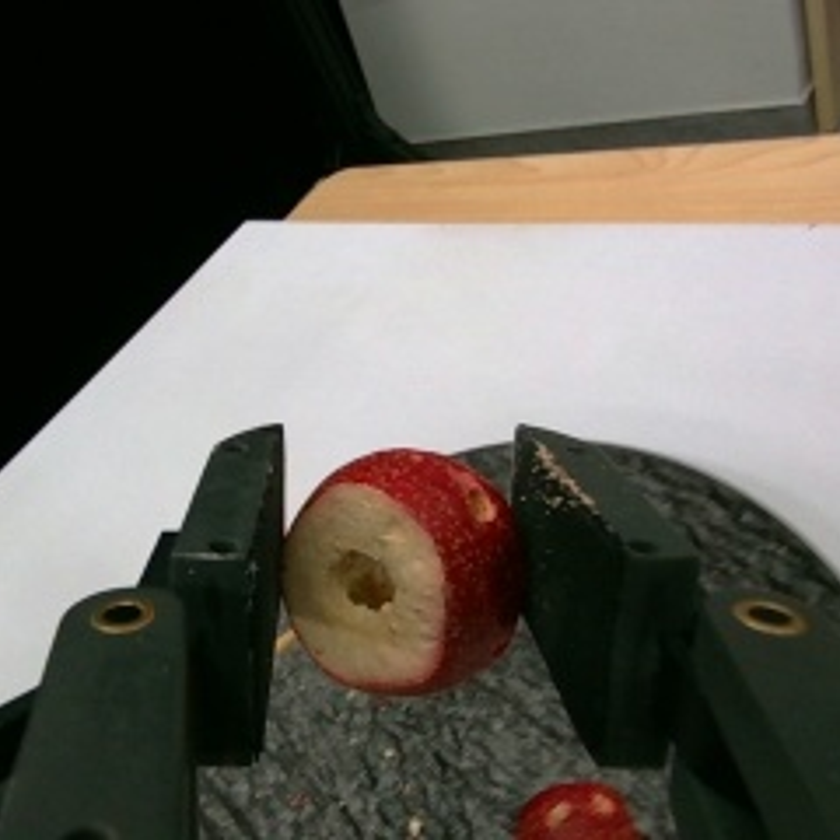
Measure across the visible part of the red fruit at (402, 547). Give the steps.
Actual size: about 2.9 cm
Opposite edges: (402, 449), (402, 694)
Size in the image = 694 - 449 = 245 px
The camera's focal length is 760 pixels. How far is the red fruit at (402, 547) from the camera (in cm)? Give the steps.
Depth = focal length * actual size / size in the image = 760 * 2.9 / 245 = 9.0 cm
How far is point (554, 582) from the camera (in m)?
0.086
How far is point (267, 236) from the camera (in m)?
0.553
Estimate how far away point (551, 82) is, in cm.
133.2
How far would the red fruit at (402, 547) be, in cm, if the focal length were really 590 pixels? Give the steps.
Depth = focal length * actual size / size in the image = 590 * 2.9 / 245 = 7.0 cm
